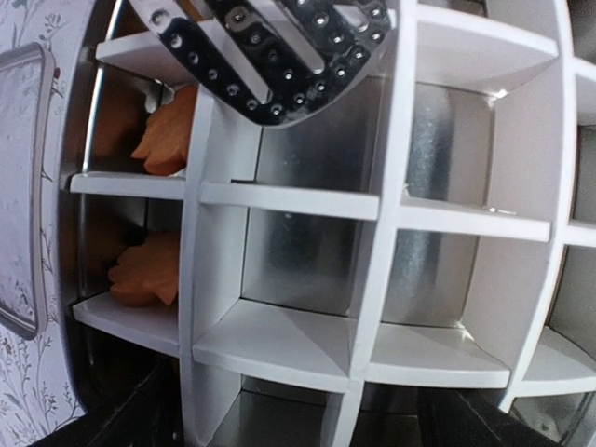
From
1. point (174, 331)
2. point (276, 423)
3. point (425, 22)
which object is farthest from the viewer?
point (276, 423)

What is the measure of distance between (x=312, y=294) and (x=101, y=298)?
0.078 metres

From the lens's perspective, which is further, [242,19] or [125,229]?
[125,229]

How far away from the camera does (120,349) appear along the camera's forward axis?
0.322ft

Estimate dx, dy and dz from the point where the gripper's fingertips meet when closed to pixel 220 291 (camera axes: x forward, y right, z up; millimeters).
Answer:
(4, -24, 29)

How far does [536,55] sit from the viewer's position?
0.058 m

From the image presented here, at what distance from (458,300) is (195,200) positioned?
0.331 feet

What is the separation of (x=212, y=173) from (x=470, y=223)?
2.48 inches

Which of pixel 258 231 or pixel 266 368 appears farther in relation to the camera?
pixel 258 231

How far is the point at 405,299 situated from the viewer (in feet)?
0.369

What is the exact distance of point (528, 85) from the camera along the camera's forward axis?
0.073 meters

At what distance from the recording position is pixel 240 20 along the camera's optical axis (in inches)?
2.45

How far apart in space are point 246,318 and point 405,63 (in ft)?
0.294

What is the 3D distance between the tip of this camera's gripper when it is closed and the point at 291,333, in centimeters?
1.6

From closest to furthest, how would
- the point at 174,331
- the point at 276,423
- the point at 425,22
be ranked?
the point at 425,22 → the point at 174,331 → the point at 276,423

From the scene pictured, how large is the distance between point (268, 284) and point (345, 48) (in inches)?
3.47

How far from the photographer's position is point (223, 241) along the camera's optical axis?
0.095 metres

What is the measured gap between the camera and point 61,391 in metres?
0.156

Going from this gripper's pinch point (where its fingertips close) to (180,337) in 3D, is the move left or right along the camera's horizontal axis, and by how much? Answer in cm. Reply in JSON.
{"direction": "left", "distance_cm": 3.1}

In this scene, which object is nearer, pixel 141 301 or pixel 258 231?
pixel 141 301

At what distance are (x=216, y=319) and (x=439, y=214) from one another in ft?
0.238

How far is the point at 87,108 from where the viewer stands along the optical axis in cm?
8.1

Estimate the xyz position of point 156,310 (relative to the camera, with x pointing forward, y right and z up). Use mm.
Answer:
(91, -44, -29)

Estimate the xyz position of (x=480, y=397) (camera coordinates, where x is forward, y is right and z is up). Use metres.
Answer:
(0.065, 0.048, -0.047)

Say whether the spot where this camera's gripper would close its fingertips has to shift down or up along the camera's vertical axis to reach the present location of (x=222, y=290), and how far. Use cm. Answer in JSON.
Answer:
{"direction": "up", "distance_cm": 2.9}

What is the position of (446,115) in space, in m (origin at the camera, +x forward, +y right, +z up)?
(0.104, 0.056, 0.039)

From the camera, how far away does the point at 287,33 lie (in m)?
0.068
